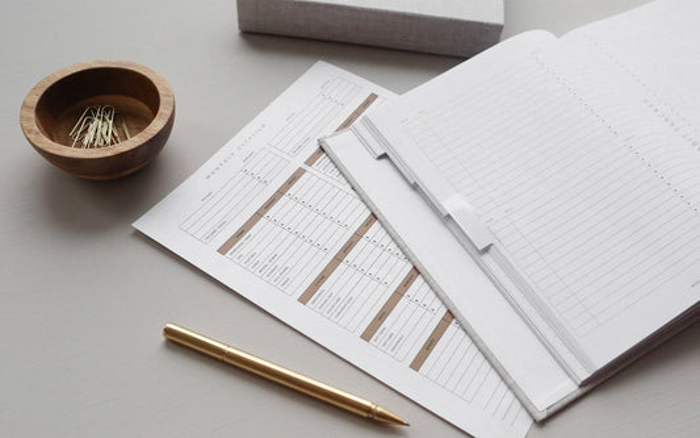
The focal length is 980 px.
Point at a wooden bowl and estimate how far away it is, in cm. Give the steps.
Position in the image: (99, 90)
Edge pixels: (20, 122), (174, 111)
Apparent size = √((174 − 20)² + (122 − 111)²) = 154 px
Physical size ≈ 9.4 cm
Depth = focal length × physical size ÷ apparent size = 980 × 9.4 ÷ 154 = 59.8 cm
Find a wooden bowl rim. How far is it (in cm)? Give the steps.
Position in the image: (97, 151)
Edge pixels: (20, 122), (174, 100)
Apparent size = √((174 − 20)² + (122 − 100)²) = 156 px
Physical size ≈ 9.1 cm
Depth = focal length × physical size ÷ apparent size = 980 × 9.1 ÷ 156 = 57.2 cm
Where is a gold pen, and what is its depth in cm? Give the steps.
Position in the image: (281, 374)
Edge pixels: (163, 329), (407, 424)
Apparent size = √((407 − 163)² + (424 − 329)²) = 262 px
Physical size ≈ 14.1 cm
Depth = focal length × physical size ÷ apparent size = 980 × 14.1 ÷ 262 = 52.7 cm
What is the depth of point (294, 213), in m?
0.601
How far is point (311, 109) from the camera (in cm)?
65.9
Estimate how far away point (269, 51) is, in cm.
69.6
